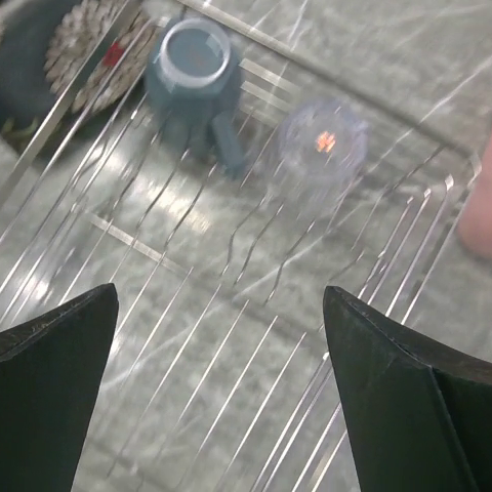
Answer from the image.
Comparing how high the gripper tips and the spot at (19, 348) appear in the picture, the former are higher.
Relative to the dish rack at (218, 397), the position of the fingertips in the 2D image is higher.
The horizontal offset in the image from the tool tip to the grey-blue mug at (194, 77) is 2.3 cm to the left.
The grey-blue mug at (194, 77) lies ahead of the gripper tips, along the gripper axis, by 18.5 cm.
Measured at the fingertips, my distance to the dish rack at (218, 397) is 27.4 cm.
